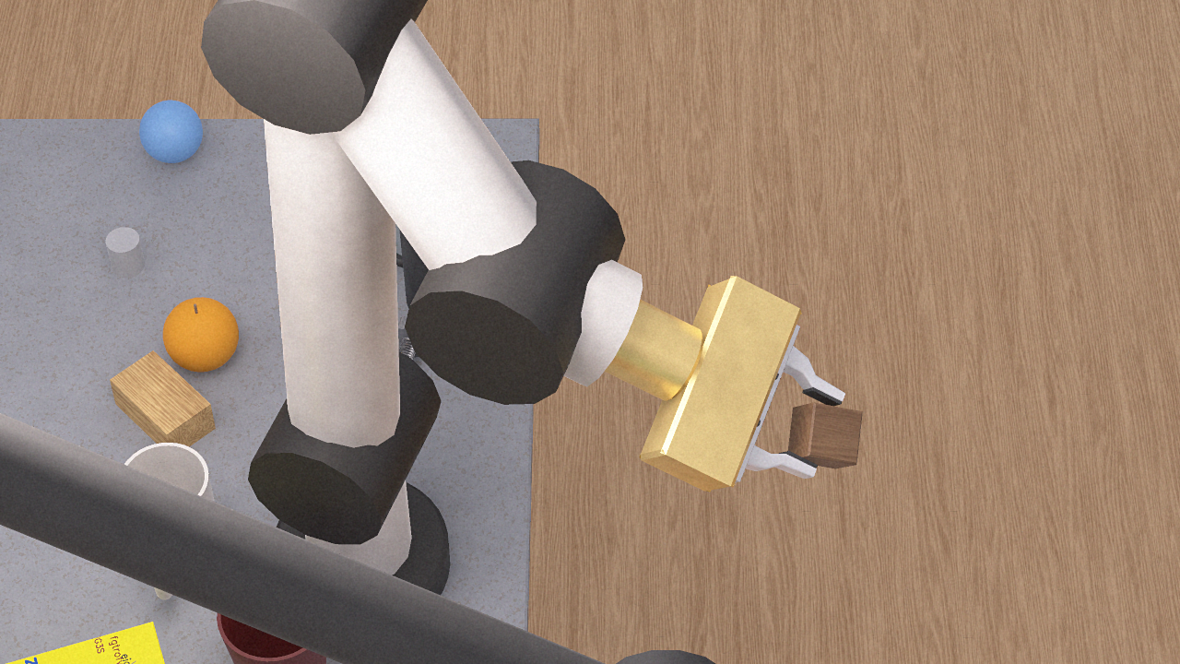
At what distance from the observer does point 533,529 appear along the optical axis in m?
3.044

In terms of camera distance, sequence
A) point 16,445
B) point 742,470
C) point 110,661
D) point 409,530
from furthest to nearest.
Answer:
point 409,530
point 110,661
point 742,470
point 16,445

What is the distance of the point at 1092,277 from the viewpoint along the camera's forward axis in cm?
328.4

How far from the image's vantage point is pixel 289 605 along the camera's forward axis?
4.299 feet

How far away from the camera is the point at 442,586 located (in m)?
2.032

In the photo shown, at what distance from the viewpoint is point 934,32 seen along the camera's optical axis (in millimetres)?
3563

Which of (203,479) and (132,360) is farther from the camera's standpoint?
(132,360)

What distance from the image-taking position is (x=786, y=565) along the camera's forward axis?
9.875ft

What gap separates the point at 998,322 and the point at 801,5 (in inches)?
24.16

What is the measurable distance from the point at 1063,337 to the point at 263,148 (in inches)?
49.75

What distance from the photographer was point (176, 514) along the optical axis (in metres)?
1.302

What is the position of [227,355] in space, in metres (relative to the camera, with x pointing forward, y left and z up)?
(2.159, 0.305, -0.020)

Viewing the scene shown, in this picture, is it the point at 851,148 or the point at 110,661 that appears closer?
the point at 110,661

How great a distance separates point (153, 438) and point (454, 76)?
1.461m

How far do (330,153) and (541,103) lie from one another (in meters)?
1.886

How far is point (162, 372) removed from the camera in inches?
84.22

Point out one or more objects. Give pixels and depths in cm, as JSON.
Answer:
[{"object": "block", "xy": [825, 434], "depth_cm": 169.0}, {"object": "ball", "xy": [171, 131], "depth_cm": 229.1}]

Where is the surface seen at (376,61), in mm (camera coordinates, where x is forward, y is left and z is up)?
(1525, 127, 161)
